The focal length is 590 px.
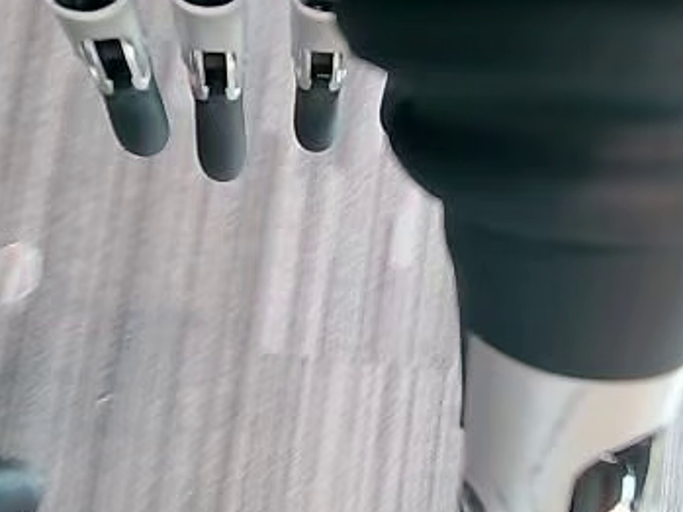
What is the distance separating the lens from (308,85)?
16.5 centimetres

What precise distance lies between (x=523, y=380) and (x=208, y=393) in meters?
0.590

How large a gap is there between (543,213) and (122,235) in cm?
56.7

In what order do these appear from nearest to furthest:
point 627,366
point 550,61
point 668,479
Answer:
point 550,61
point 627,366
point 668,479

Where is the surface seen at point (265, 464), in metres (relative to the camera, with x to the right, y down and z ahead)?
(-0.091, 0.244, 0.681)

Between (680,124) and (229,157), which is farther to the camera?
(229,157)

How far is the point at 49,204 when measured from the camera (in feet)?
1.773

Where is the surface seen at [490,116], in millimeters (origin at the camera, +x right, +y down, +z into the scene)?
(15, -14, 62)

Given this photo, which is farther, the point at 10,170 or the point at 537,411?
the point at 10,170

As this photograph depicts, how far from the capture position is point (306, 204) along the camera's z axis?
0.711 m

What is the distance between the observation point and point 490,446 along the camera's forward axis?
10.5 centimetres

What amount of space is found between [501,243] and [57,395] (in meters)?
0.568

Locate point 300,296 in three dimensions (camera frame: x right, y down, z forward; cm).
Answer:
(-5.1, 4.8, 70.6)

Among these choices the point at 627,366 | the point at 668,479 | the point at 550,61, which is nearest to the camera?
the point at 550,61

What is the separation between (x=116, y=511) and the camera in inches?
22.78

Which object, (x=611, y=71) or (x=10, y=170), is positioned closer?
(x=611, y=71)

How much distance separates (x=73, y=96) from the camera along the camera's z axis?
0.551 metres

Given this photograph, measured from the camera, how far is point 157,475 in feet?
1.984

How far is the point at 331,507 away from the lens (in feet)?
2.419

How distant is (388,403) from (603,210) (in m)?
0.751

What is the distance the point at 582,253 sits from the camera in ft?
0.244
